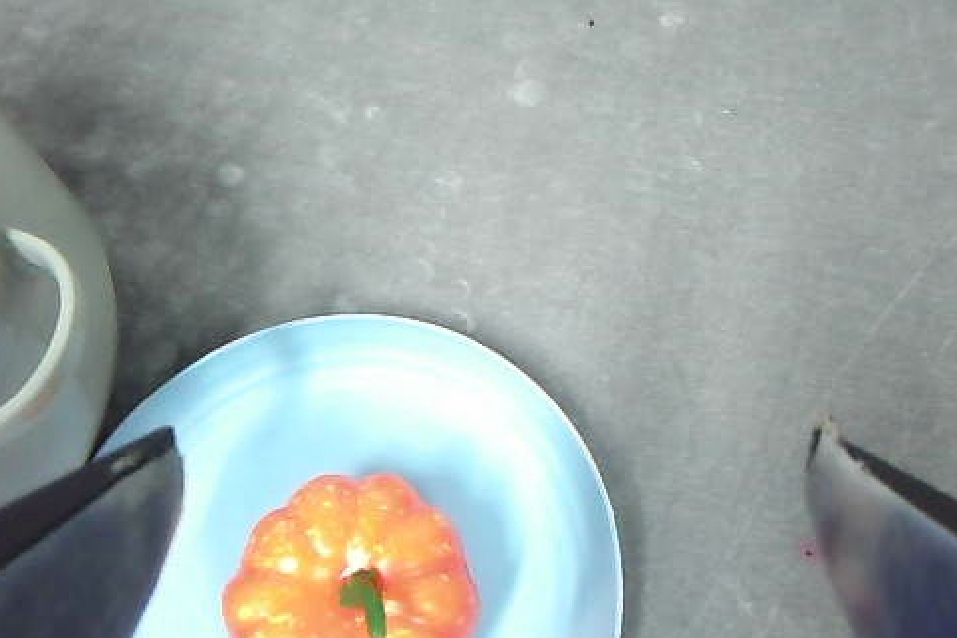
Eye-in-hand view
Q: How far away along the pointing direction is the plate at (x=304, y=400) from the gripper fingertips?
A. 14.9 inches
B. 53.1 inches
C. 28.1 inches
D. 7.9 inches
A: D.
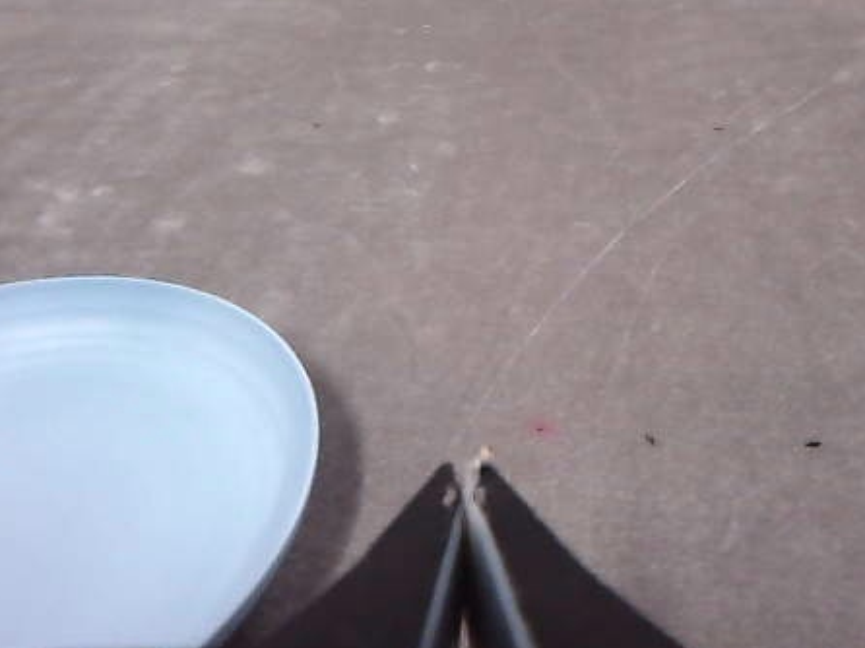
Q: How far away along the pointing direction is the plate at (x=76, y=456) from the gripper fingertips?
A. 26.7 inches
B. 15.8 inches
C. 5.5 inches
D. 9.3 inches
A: C.
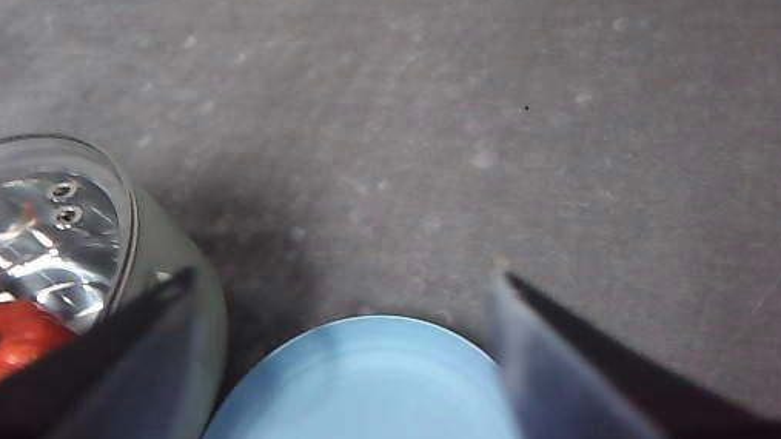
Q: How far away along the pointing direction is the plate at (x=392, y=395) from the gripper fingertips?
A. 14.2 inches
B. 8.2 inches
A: B.
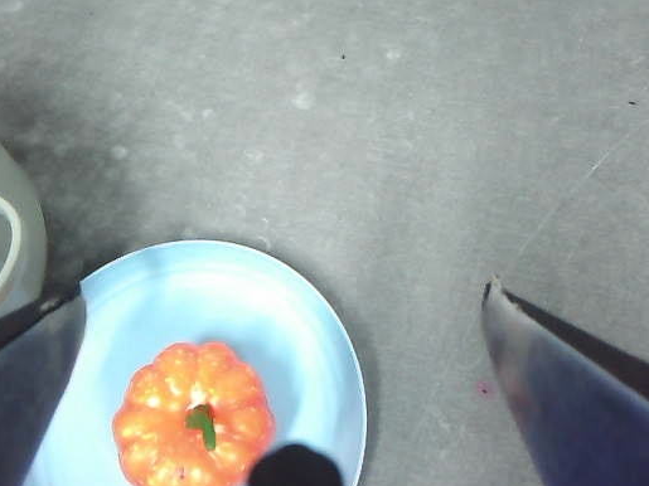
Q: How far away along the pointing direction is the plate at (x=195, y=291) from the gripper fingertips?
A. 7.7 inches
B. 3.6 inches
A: A.
